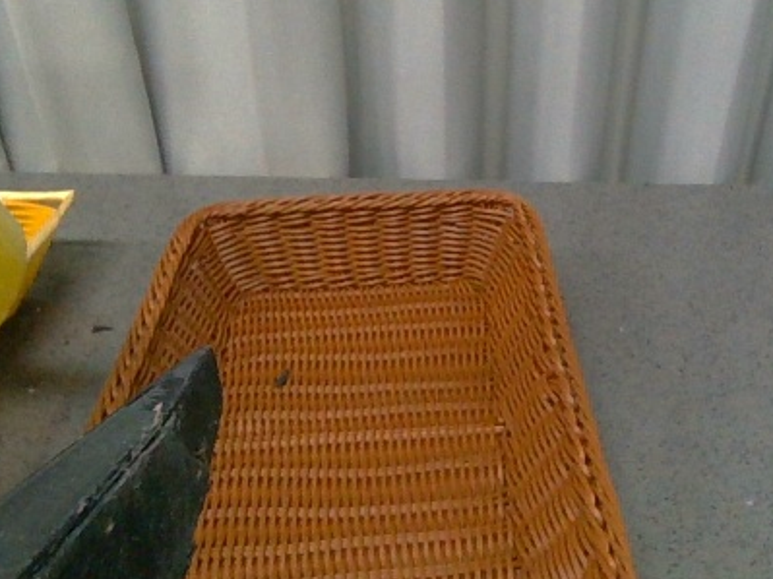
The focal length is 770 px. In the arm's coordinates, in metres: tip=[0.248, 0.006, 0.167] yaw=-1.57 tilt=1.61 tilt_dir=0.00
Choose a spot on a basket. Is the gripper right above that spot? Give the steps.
Basket: at (413, 494)
Spot straight below the gripper: below the image
Error right in the image ≈ -0.037 m
Error up in the image ≈ 0.201 m
Image right, in the arm's axes = (cos(yaw), sin(yaw)) = (cos(-1.57), sin(-1.57)) = (0.001, -1.000)
Image up, in the arm's axes = (-sin(yaw), cos(yaw)) = (1.000, 0.001)
Move = error right × image right + error up × image up = -0.037 × (0.001, -1.000) + 0.201 × (1.000, 0.001) = (0.201, 0.037) m
Goal = tip + move = (0.248, 0.006) + (0.201, 0.037) = (0.449, 0.043) m
Length of the move = √(0.201² + 0.037²) = 0.204 m
Lined up (within 0.02 m)? 0.204 ≥ 0.02, so no
